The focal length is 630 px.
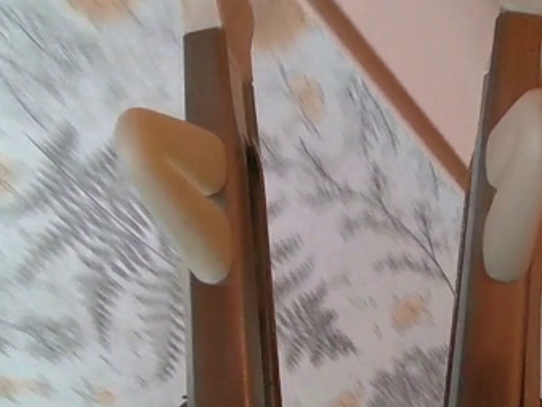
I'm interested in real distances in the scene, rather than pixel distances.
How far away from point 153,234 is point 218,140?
0.178 m

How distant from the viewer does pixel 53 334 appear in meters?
0.273

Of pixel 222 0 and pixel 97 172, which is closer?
pixel 222 0

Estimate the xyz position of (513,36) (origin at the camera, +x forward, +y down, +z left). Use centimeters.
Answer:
(8.4, -2.3, -3.4)

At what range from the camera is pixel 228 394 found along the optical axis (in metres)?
0.078

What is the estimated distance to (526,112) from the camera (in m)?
0.074

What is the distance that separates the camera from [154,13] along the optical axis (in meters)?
0.228

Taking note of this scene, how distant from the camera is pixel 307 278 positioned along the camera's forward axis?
0.884 feet

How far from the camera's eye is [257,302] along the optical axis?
82 millimetres

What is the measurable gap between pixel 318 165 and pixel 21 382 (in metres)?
0.159

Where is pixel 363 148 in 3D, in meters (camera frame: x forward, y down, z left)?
(0.249, -0.022, -0.037)

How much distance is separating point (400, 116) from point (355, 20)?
0.039 meters

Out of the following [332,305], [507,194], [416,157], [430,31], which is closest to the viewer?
[507,194]

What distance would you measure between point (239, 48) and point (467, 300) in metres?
0.051

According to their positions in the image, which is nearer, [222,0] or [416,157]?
[222,0]

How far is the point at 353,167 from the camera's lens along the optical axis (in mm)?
252

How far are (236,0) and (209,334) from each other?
0.172 ft

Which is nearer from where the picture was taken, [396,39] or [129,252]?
[396,39]

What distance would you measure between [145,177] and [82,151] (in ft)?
0.577

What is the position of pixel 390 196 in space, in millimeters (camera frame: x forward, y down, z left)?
(257, -3, -50)

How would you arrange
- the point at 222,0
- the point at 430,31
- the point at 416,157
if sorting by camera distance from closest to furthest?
1. the point at 222,0
2. the point at 430,31
3. the point at 416,157

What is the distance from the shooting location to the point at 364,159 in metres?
0.251

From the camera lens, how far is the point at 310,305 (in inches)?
10.80
